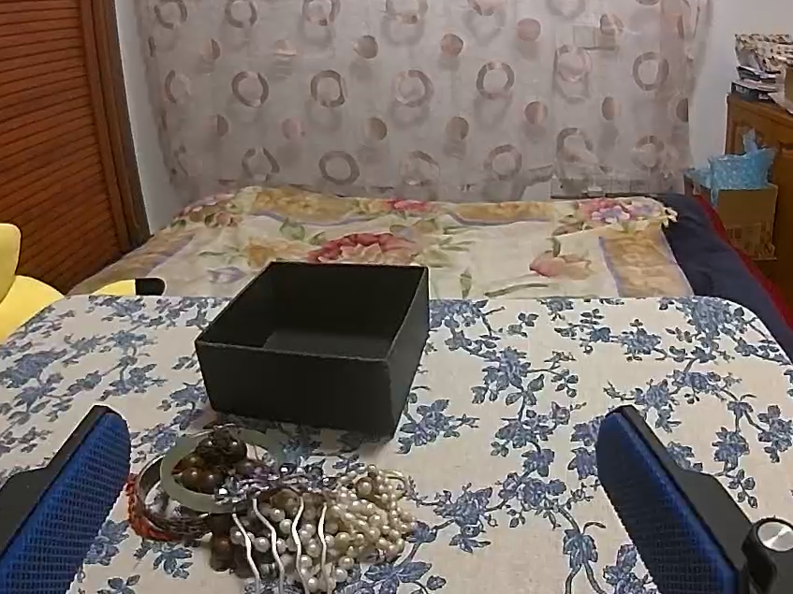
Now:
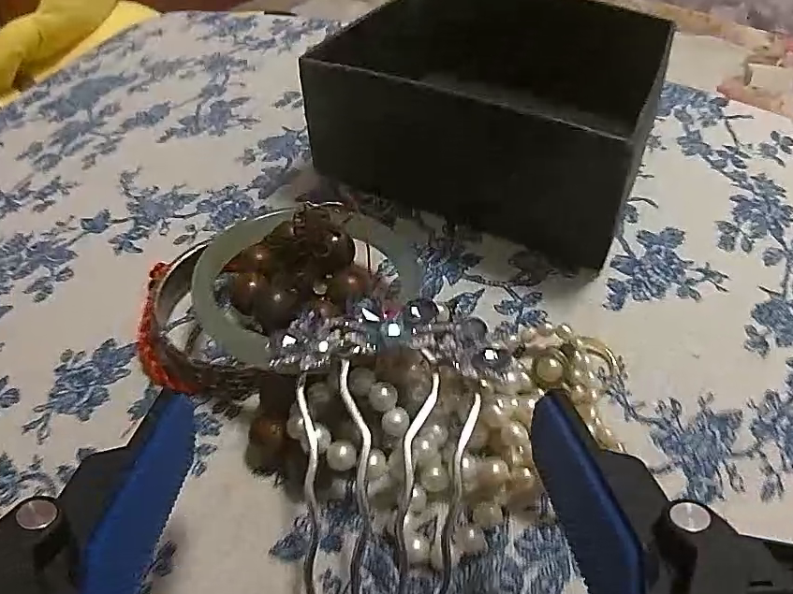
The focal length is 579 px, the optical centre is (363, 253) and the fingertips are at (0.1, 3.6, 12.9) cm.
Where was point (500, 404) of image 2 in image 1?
[338, 505]
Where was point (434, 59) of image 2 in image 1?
[273, 322]
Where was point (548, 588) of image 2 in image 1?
[388, 591]
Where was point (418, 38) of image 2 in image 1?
[261, 312]
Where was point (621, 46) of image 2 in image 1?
[386, 295]
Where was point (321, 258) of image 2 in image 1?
[229, 454]
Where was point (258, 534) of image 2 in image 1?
out of view
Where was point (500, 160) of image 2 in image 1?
[317, 385]
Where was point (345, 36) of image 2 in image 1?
[216, 322]
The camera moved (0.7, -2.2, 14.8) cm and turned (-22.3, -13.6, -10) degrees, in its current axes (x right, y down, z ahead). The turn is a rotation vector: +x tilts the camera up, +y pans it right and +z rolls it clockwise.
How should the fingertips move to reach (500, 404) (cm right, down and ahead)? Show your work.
Match in image 1: (338, 505)
Lens distortion: too large to triangulate
Depth ≈ 14.3 cm
Right of the camera ≈ 3.5 cm
Down from the camera ≈ 3.9 cm
From the fingertips = (right, down, depth) - fingertips = (3.5, 3.9, 14.3) - (0.1, 3.6, 12.9) = (3.4, 0.3, 1.4) cm
Between the fingers? maybe
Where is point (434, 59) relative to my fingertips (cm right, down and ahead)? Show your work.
Match in image 1: (273, 322)
Lens distortion: too large to triangulate
Depth ≈ 30.3 cm
Right of the camera ≈ 3.9 cm
Down from the camera ≈ -10.7 cm
From the fingertips = (right, down, depth) - fingertips = (3.9, -10.7, 30.3) - (0.1, 3.6, 12.9) = (3.8, -14.3, 17.4) cm
Between the fingers? no
